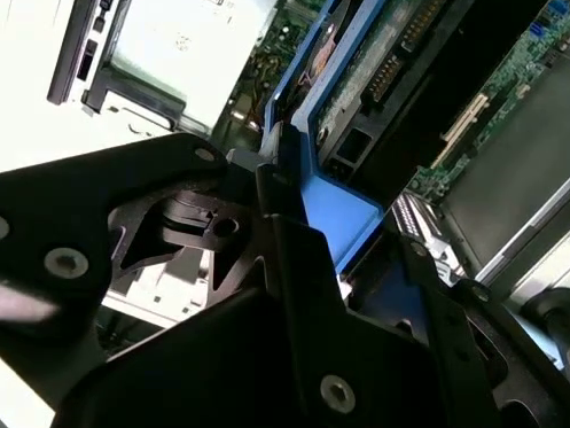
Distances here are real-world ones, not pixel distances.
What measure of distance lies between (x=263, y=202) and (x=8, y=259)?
55 millimetres

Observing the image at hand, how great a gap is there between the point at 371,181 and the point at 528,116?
352mm

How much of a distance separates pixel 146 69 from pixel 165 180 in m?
0.216

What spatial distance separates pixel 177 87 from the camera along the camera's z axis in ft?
0.953

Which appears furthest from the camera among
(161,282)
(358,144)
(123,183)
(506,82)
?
(161,282)

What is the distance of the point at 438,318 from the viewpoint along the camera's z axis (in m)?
0.096

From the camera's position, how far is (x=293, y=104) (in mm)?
198

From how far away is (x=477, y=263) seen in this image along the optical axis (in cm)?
36.4

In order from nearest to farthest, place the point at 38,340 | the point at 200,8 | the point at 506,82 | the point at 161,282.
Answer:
the point at 38,340
the point at 200,8
the point at 506,82
the point at 161,282

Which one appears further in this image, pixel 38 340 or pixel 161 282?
pixel 161 282

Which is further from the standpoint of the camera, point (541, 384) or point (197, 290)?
point (197, 290)

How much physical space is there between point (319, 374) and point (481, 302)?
69mm

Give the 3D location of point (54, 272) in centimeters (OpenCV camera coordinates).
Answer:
(-3.4, 0.9, 6.7)

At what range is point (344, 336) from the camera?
0.252 feet

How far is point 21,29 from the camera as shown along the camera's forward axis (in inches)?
16.69

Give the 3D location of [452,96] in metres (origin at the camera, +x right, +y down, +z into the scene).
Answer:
(0.044, -0.031, 0.118)

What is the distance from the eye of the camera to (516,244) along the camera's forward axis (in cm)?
33.7

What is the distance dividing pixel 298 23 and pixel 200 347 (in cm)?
37.8

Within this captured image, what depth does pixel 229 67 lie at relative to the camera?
0.284 meters

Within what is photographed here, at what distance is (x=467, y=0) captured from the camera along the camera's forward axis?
0.350 feet

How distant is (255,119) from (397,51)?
302 millimetres

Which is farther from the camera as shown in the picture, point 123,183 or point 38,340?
point 123,183

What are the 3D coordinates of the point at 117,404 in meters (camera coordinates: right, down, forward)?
(-0.021, 0.024, 0.058)
